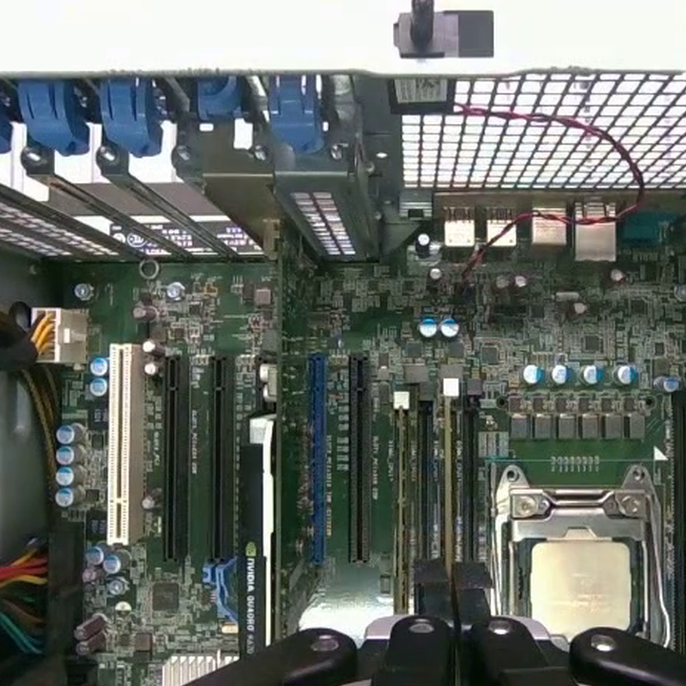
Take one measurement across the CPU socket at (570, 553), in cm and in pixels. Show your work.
Physical size ≈ 7.3 cm
Opposite edges: (494, 553), (661, 555)
Size in pixels = sqrt((661 - 494)^2 + (555 - 553)^2) = 167 px
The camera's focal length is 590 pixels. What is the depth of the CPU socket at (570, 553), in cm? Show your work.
Depth = focal length * physical size / size in pixels = 590 * 7.3 / 167 = 25.8 cm
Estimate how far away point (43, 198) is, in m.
0.18
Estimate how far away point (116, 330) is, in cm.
26.2
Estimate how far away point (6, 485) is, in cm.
23.6
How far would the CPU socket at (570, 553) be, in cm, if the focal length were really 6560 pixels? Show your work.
Depth = focal length * physical size / size in pixels = 6560 * 7.3 / 167 = 286.8 cm
